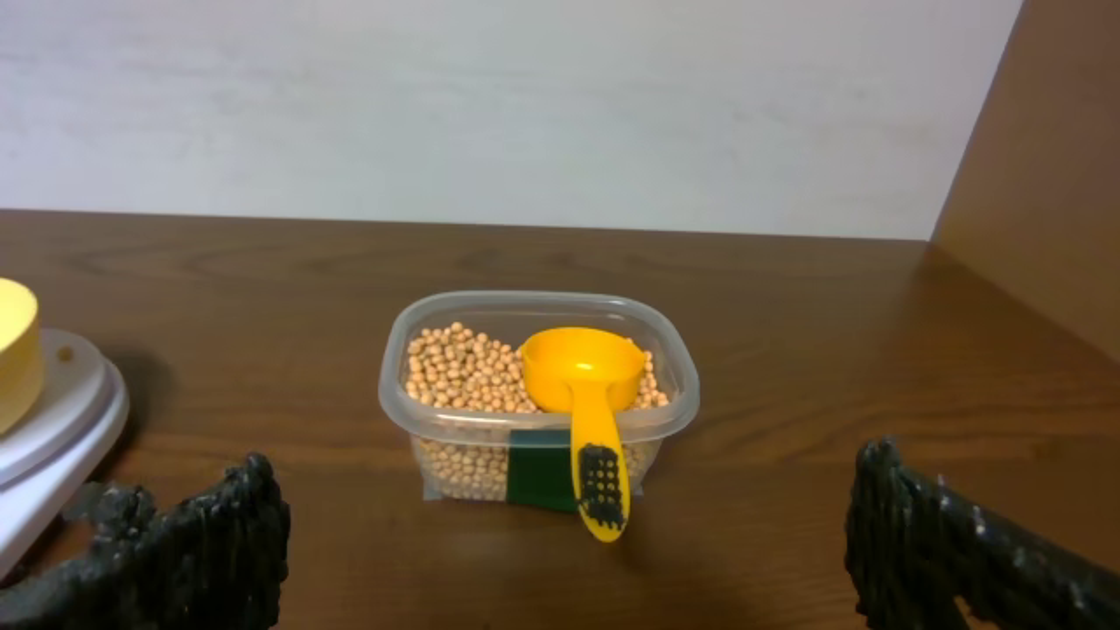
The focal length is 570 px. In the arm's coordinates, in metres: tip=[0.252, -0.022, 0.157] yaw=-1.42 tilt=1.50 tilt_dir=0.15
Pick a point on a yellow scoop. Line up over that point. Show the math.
Yellow scoop: at (597, 471)
Going straight down, the gripper lands: below the picture
Offset right in the picture ≈ 0.022 m
Offset up in the picture ≈ 0.098 m
Picture right, in the arm's axes = (cos(yaw), sin(yaw)) = (cos(-1.42), sin(-1.42)) = (0.150, -0.989)
Picture up, in the arm's axes = (-sin(yaw), cos(yaw)) = (0.989, 0.150)
Move = offset right × picture right + offset up × picture up = 0.022 × (0.150, -0.989) + 0.098 × (0.989, 0.150) = (0.100, -0.007) m
Goal = tip + move = (0.252, -0.022) + (0.100, -0.007) = (0.352, -0.029) m
Length of the move = √(0.100² + (-0.007)²) = 0.100 m
Lined up before the move (within 0.02 m)? 0.100 ≥ 0.02, so no
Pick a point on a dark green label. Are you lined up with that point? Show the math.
Dark green label: at (545, 476)
Going straight down, the gripper lands: below the picture
Offset right in the picture ≈ 0.002 m
Offset up in the picture ≈ 0.141 m
Picture right, in the arm's axes = (cos(yaw), sin(yaw)) = (cos(-1.42), sin(-1.42)) = (0.150, -0.989)
Picture up, in the arm's axes = (-sin(yaw), cos(yaw)) = (0.989, 0.150)
Move = offset right × picture right + offset up × picture up = 0.002 × (0.150, -0.989) + 0.141 × (0.989, 0.150) = (0.140, 0.019) m
Goal = tip + move = (0.252, -0.022) + (0.140, 0.019) = (0.392, -0.003) m
Length of the move = √(0.140² + 0.019²) = 0.141 m
Lined up (within 0.02 m)? 0.141 ≥ 0.02, so no
